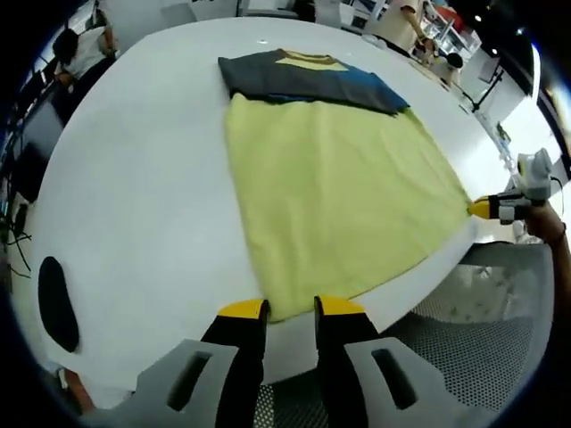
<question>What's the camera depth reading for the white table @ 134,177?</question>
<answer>0.135 metres</answer>
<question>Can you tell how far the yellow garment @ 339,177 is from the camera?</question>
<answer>0.173 metres</answer>
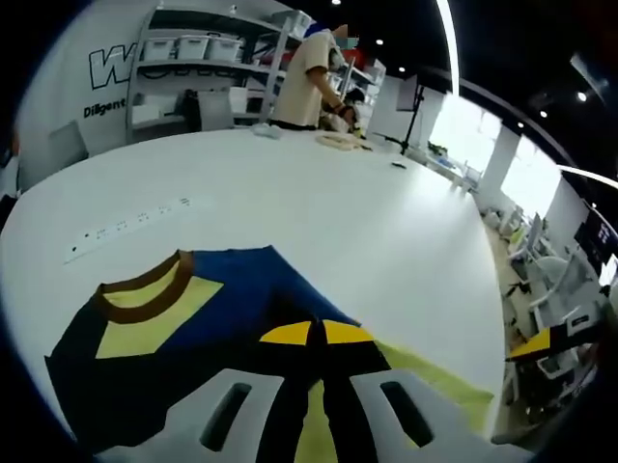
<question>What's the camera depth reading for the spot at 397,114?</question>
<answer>4.267 metres</answer>
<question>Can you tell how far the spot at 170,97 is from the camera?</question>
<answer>1.330 metres</answer>
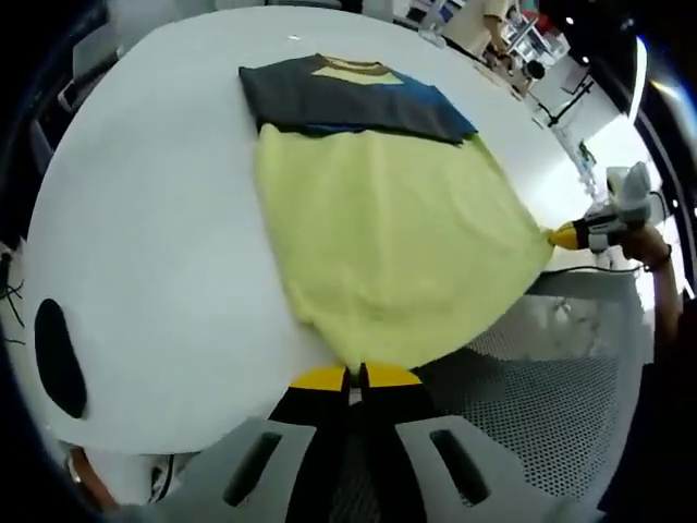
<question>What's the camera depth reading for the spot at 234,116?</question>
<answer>0.181 metres</answer>
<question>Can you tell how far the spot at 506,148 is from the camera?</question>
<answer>0.368 metres</answer>
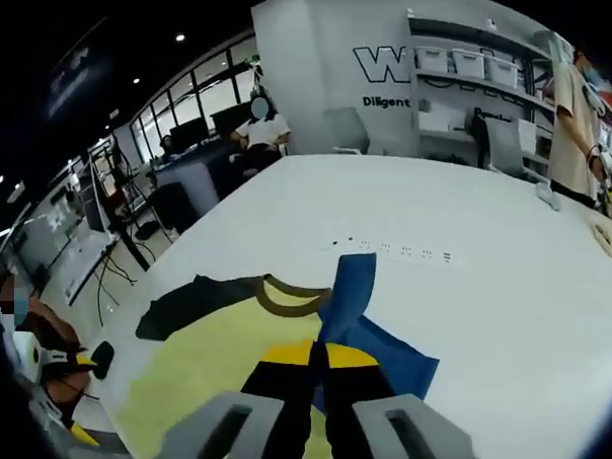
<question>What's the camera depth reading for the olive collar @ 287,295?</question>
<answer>0.338 metres</answer>
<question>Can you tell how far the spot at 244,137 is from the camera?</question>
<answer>2.014 metres</answer>
